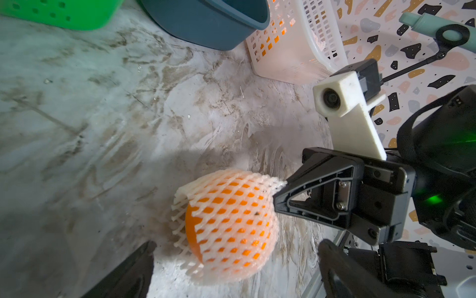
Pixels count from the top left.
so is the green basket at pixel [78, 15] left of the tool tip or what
yes
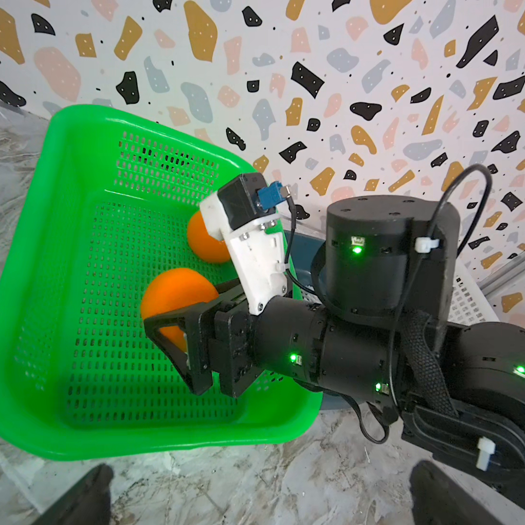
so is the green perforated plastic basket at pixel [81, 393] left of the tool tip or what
yes
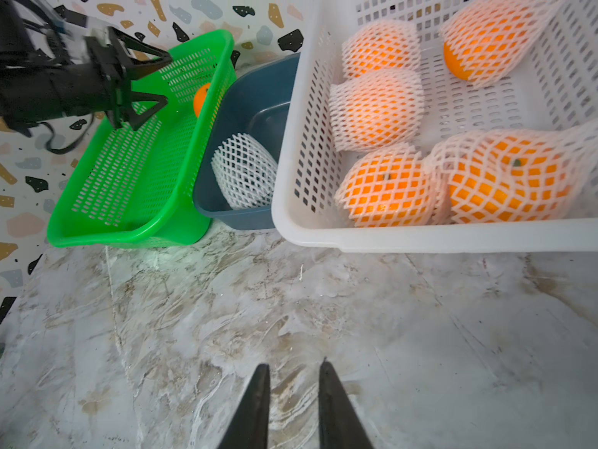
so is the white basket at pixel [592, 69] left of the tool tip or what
no
